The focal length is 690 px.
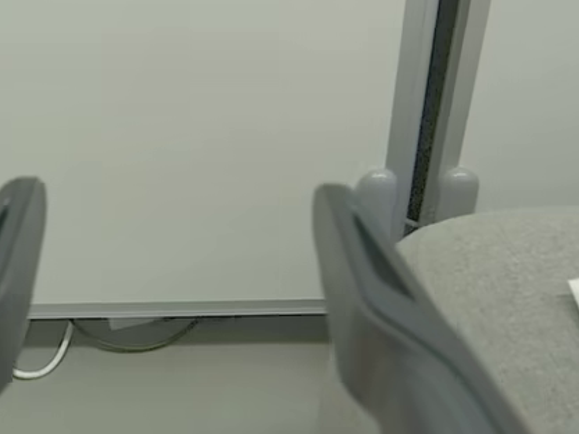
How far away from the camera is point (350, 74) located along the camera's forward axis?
643 mm

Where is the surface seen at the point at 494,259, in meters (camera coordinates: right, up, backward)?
(0.108, -0.023, -0.388)

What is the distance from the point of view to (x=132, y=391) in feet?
2.447

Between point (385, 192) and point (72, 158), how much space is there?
0.314 meters

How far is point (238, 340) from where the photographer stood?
82.6 centimetres

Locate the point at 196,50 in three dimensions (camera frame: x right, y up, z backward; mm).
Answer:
(-86, 152, -609)

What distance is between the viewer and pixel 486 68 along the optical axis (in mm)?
658

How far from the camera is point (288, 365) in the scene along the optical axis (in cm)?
80.1

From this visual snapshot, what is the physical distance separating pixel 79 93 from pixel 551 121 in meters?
0.456

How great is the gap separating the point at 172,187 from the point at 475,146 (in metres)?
0.303

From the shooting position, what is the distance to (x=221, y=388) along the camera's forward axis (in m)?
0.762

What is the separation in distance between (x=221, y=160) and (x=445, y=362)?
0.602 meters

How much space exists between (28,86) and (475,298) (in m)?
0.443

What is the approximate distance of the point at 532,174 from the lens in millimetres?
726

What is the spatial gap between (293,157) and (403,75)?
129mm

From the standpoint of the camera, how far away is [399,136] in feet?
2.250

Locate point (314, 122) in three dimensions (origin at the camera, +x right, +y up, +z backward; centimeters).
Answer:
(2.2, 9.1, -66.4)

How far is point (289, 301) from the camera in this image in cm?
77.2
